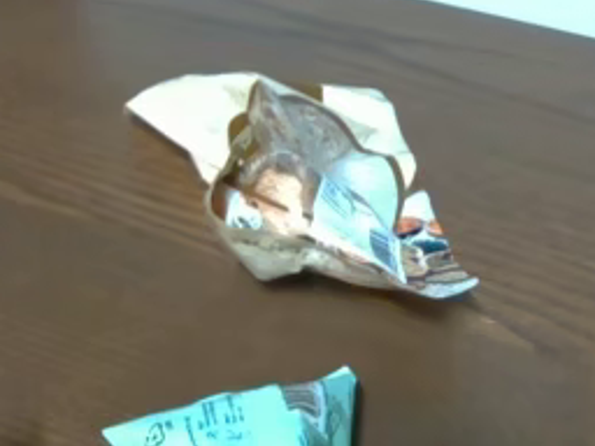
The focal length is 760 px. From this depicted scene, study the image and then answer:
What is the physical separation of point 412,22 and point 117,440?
42.4 centimetres

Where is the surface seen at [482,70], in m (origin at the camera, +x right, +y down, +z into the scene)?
(0.130, -0.108, 0.524)

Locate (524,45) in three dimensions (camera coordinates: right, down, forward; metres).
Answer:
(0.171, -0.136, 0.561)

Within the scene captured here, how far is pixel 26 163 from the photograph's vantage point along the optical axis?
1.423 ft

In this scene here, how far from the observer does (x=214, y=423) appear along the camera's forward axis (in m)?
0.240

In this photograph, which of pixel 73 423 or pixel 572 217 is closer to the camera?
pixel 73 423

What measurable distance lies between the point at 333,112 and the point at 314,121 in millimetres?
67

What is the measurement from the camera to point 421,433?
11.11 inches

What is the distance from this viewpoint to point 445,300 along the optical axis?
13.39 inches

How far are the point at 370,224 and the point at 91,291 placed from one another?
0.124 meters

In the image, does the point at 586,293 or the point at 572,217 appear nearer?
the point at 586,293

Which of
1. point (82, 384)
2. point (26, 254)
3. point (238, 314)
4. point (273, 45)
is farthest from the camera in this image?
point (273, 45)

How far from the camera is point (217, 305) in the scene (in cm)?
34.3

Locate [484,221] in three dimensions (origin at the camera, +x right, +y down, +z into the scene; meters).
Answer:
(0.097, -0.001, 0.386)

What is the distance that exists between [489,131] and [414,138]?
4.9 centimetres

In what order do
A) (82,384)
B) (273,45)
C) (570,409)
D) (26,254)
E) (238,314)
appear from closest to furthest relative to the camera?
(570,409) < (82,384) < (238,314) < (26,254) < (273,45)

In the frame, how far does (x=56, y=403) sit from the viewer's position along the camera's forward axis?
304 millimetres

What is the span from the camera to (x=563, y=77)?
52.0 centimetres

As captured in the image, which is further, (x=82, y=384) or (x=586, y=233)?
(x=586, y=233)

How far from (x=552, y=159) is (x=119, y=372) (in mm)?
267

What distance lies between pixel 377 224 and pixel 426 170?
0.304 ft

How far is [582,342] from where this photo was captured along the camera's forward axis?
0.315m

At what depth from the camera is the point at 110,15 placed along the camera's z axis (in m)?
0.586
